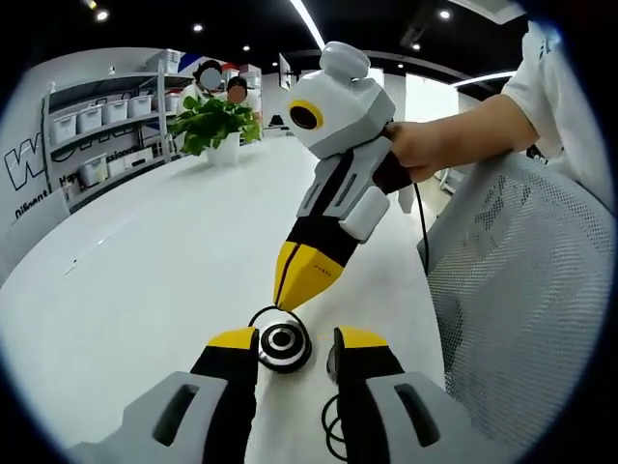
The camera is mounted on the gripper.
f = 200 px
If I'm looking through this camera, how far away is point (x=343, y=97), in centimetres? 10.6 centimetres from the camera.
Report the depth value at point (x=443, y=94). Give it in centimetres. About 363.5 centimetres from the camera.
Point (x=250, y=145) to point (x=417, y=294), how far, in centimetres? Just about 137.4 centimetres.
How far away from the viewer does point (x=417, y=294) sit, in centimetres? Point (x=417, y=294) sits about 19.2 centimetres away.
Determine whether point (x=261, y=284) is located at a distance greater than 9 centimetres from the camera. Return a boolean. true
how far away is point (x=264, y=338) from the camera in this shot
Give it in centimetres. 13.3 centimetres, roughly.
